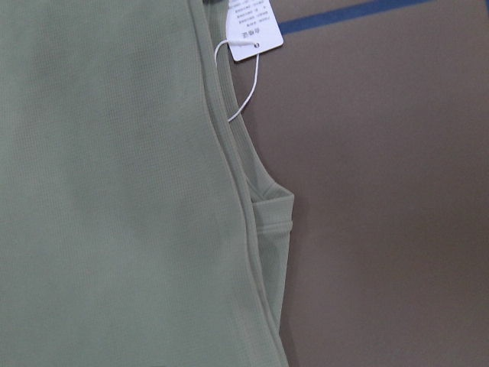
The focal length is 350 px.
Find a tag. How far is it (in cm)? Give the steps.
Position in the image: (250, 22)
Edges: (226, 33), (274, 16)
Size in pixels = sqrt((274 - 226)^2 + (33 - 16)^2) = 51 px
Real size: about 3.9 cm
Distance from the camera = focal length * real size / size in pixels = 350 * 3.9 / 51 = 26.8 cm
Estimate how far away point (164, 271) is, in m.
0.271
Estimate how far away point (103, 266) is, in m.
0.278
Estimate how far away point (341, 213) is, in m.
0.264
